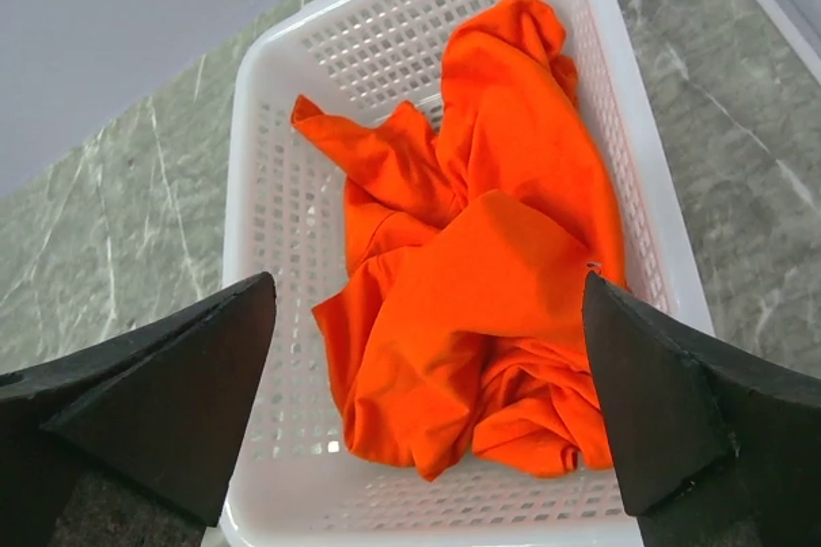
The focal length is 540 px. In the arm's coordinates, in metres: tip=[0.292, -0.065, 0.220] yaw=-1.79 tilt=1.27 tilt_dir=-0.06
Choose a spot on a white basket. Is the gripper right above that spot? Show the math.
White basket: at (363, 49)
Spot straight below the gripper: (554, 343)
Error right in the picture ≈ -0.133 m
Error up in the picture ≈ 0.224 m
Picture right, in the arm's axes = (cos(yaw), sin(yaw)) = (cos(-1.79), sin(-1.79)) = (-0.217, -0.976)
Picture up, in the arm's axes = (-sin(yaw), cos(yaw)) = (0.976, -0.217)
Move = error right * picture right + error up * picture up = -0.133 * (-0.217, -0.976) + 0.224 * (0.976, -0.217) = (0.247, 0.081) m
New position = tip + move = (0.292, -0.065) + (0.247, 0.081) = (0.539, 0.016) m
Length of the move = sqrt(0.247^2 + 0.081^2) = 0.260 m
Lined up (within 0.02 m)? 0.260 >= 0.02, so no
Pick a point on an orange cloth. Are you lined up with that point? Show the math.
Orange cloth: at (481, 221)
Spot straight below the gripper: (554, 343)
Error right in the picture ≈ -0.033 m
Error up in the picture ≈ 0.063 m
Picture right, in the arm's axes = (cos(yaw), sin(yaw)) = (cos(-1.79), sin(-1.79)) = (-0.217, -0.976)
Picture up, in the arm's axes = (-sin(yaw), cos(yaw)) = (0.976, -0.217)
Move = error right * picture right + error up * picture up = -0.033 * (-0.217, -0.976) + 0.063 * (0.976, -0.217) = (0.069, 0.019) m
New position = tip + move = (0.292, -0.065) + (0.069, 0.019) = (0.361, -0.046) m
Length of the move = sqrt(0.069^2 + 0.019^2) = 0.072 m
Lined up (within 0.02 m)? 0.072 >= 0.02, so no
